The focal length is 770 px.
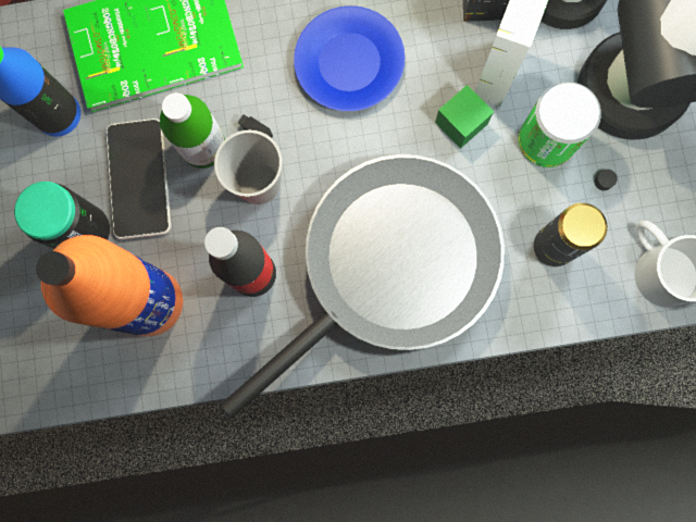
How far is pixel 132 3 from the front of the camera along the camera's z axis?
1025 millimetres

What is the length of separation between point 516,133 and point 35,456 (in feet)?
4.84

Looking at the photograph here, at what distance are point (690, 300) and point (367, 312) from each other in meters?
0.37

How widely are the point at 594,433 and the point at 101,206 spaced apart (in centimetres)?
84.1

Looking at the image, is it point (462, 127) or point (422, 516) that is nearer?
point (422, 516)

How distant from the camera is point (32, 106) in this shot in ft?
2.98

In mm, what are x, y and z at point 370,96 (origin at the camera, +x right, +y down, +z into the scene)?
(29, -214, 1003)

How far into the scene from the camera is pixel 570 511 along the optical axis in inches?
27.28

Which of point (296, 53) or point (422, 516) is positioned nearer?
point (422, 516)

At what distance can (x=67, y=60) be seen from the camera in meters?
1.03

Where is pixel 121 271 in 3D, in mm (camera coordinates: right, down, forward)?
(-221, 10, 743)

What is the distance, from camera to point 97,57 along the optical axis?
101.5 cm

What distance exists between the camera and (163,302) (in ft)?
2.91

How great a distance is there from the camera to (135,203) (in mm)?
992

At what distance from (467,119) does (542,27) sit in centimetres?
18.3

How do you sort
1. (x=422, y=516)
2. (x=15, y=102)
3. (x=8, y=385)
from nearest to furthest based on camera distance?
(x=422, y=516)
(x=15, y=102)
(x=8, y=385)

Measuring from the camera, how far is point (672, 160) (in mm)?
994
